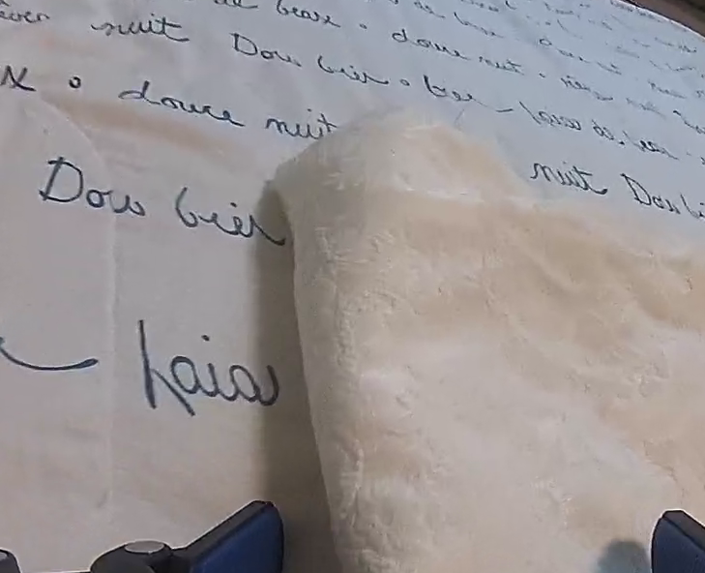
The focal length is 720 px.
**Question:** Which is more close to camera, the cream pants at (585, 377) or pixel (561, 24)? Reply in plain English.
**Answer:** The cream pants at (585, 377) is the nearer one.

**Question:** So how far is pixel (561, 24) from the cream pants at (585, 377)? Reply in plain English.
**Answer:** Somewhere around 49.1 centimeters.

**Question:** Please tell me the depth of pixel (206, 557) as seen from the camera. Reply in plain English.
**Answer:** Its depth is about 11.2 centimeters.

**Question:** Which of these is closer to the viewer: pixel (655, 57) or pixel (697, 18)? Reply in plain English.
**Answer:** Pixel (655, 57) is the nearer one.

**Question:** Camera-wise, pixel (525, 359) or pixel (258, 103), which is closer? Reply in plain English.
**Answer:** Going with pixel (525, 359).

